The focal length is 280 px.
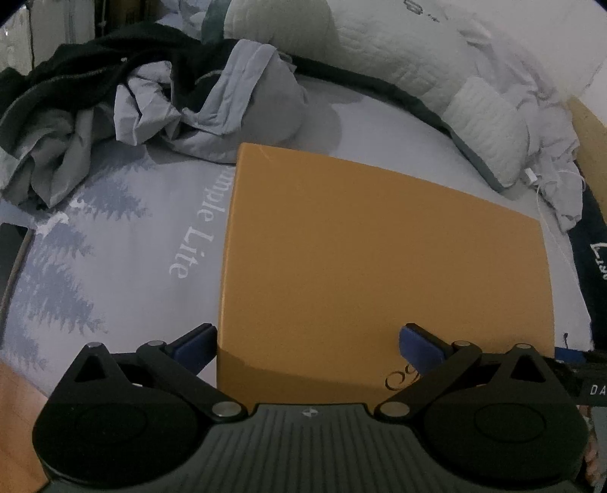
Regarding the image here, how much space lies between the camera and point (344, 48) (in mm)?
458

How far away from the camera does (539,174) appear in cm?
69.0

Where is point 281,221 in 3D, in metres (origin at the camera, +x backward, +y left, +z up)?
(-0.151, 0.017, 0.021)

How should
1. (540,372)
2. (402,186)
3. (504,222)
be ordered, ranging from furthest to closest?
(504,222) → (402,186) → (540,372)

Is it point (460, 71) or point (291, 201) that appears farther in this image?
point (460, 71)

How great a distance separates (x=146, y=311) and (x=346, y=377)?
0.208m

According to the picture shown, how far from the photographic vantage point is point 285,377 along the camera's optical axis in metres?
0.126

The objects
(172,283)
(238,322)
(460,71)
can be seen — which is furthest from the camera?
(460,71)

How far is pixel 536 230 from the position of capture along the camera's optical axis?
22.1 centimetres

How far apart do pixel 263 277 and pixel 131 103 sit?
329 mm

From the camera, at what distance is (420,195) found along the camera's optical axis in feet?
0.609

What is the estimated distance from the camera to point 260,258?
141mm

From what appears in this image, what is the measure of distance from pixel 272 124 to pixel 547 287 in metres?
0.374

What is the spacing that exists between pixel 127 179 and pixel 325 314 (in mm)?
325

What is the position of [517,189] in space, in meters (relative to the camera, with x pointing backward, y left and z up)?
(-0.633, -0.583, 0.200)

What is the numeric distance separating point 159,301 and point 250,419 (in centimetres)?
23.5

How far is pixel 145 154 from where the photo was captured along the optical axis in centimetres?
32.7

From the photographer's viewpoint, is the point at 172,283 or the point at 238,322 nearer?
the point at 238,322

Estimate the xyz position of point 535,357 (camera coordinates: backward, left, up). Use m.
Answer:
(-0.069, -0.075, -0.033)

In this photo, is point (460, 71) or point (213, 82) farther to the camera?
point (460, 71)

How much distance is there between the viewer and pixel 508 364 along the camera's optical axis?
6.9 cm

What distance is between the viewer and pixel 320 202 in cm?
16.1

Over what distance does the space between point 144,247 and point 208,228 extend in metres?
0.077
